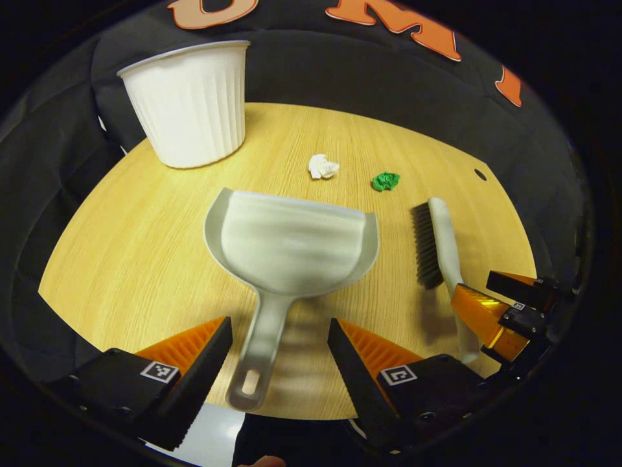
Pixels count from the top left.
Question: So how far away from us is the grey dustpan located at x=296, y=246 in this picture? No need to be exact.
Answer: Relative to the camera, the grey dustpan located at x=296, y=246 sits at a depth of 23 cm.

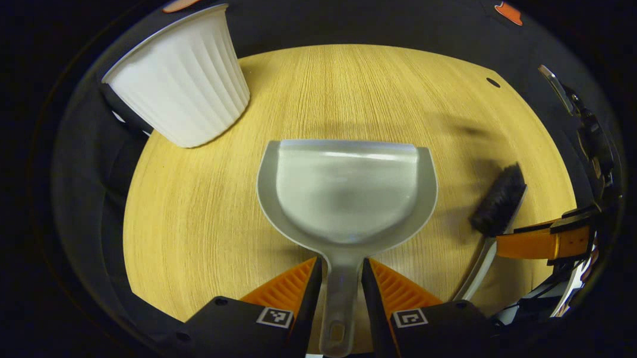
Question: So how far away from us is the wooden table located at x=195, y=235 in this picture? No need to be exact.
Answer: Relative to the camera, the wooden table located at x=195, y=235 sits at a depth of 19 cm.

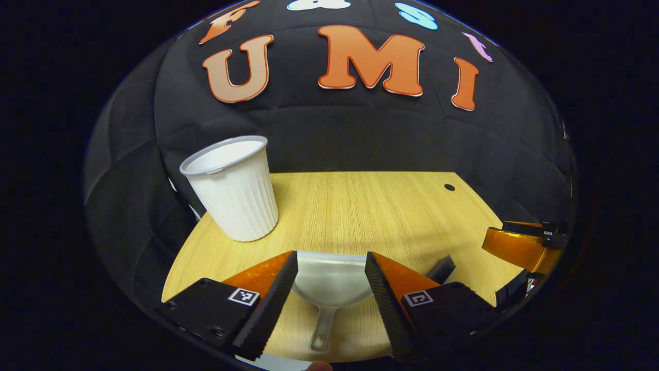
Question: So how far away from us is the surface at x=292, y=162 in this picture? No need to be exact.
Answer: Relative to the camera, the surface at x=292, y=162 sits at a depth of 51 cm.

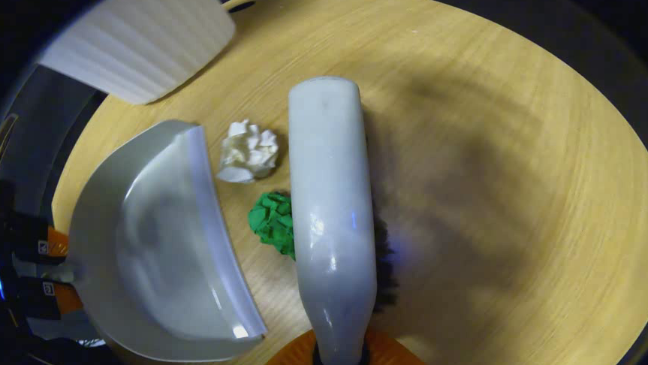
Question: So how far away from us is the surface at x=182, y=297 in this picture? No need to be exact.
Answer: Relative to the camera, the surface at x=182, y=297 sits at a depth of 15 cm.

